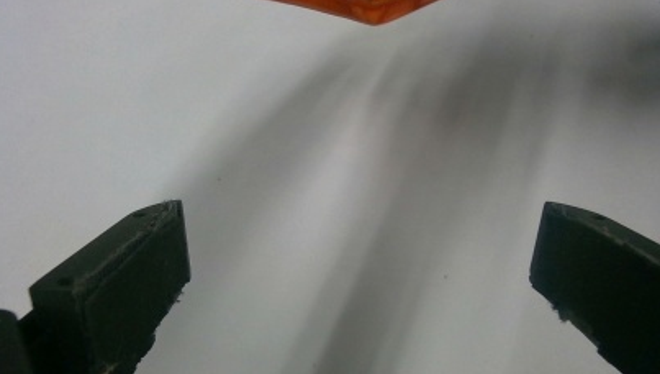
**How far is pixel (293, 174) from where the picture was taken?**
around 19.6 cm

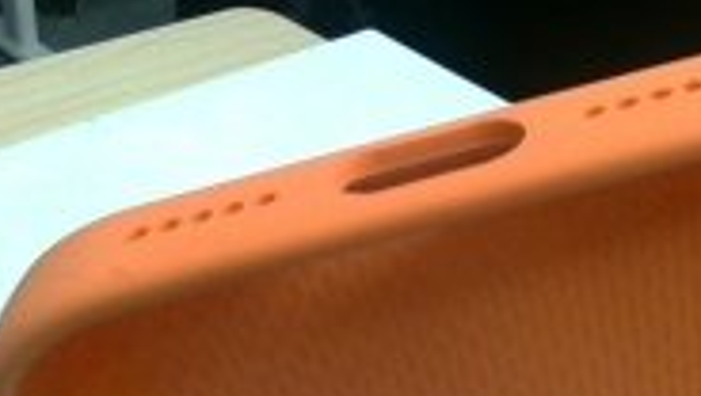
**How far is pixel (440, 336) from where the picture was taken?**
around 7.5 cm

